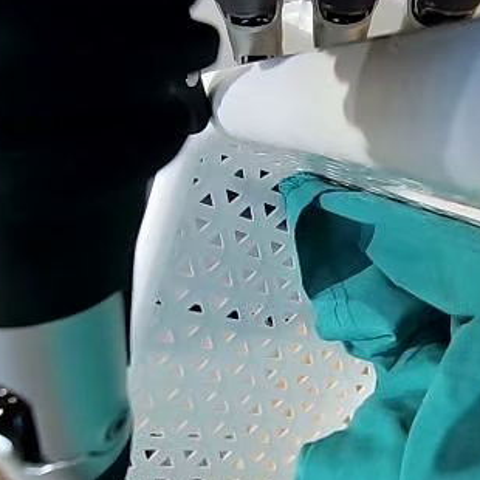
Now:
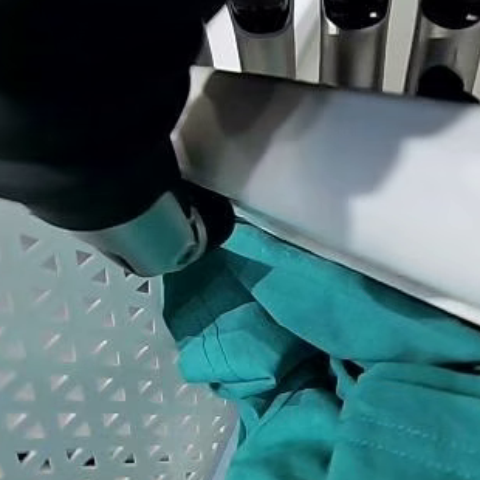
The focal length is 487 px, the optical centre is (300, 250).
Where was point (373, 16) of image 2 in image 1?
on the gripper
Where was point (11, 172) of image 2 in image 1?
on the gripper
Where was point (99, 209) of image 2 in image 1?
on the gripper
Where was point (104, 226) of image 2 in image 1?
on the gripper
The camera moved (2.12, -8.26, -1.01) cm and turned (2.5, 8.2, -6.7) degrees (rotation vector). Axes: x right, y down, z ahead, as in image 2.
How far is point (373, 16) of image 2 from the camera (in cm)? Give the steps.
Same point in image 1: it moves with the camera, so can't triangulate
Estimated depth ≈ 10.9 cm
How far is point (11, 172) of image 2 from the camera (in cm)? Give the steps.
Same point in image 1: it moves with the camera, so can't triangulate
Estimated depth ≈ 5.9 cm
